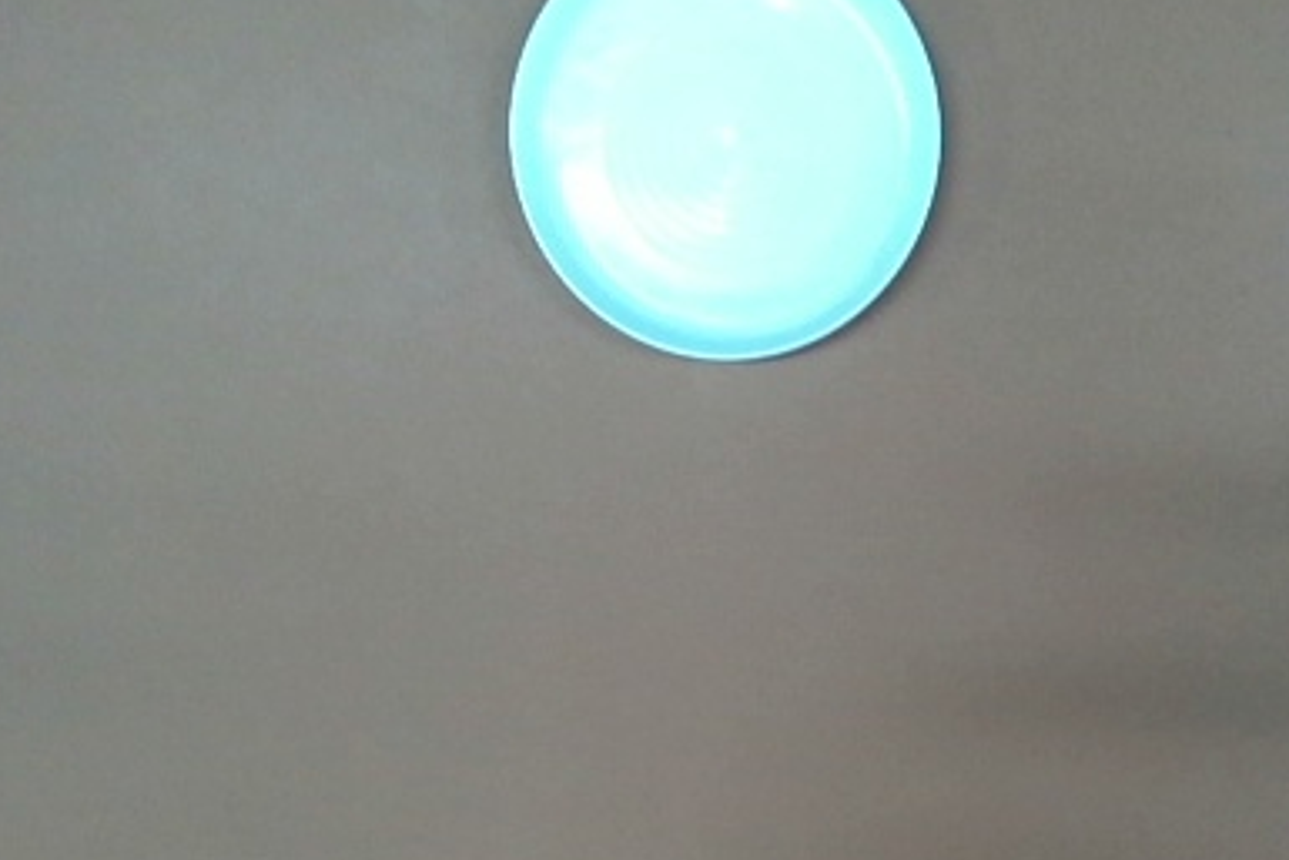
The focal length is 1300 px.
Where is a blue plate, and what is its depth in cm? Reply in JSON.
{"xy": [721, 98], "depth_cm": 56.0}
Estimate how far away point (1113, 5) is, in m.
0.556
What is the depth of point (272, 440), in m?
0.603
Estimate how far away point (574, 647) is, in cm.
62.5
